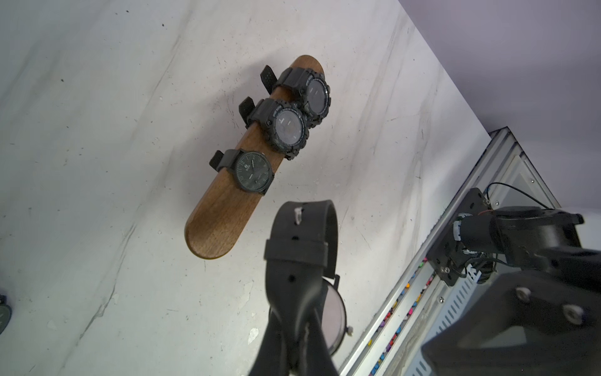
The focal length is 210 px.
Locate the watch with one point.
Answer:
(300, 250)

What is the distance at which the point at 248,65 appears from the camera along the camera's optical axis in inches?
13.12

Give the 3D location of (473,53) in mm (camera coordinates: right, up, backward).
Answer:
(410, 285, -486)

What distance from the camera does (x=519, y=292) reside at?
11.4 centimetres

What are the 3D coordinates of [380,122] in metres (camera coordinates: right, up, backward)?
(0.162, 0.113, -0.402)

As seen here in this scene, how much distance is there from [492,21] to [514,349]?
609 millimetres

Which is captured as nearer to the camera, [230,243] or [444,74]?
[230,243]

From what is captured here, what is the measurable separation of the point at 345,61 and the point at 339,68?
0.020 meters

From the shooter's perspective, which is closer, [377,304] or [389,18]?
[377,304]

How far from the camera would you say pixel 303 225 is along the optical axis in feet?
0.271

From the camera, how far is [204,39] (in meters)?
0.317

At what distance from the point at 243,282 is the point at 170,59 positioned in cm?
30.6

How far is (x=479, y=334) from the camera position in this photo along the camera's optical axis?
0.107 meters

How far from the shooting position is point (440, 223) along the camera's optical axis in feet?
1.339

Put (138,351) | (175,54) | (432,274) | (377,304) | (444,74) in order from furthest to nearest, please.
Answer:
1. (444,74)
2. (432,274)
3. (377,304)
4. (175,54)
5. (138,351)

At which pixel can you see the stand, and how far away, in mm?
(221, 217), 206 mm

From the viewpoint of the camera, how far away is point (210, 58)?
0.316 meters

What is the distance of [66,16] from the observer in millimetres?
264

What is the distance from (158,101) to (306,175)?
22.7 cm
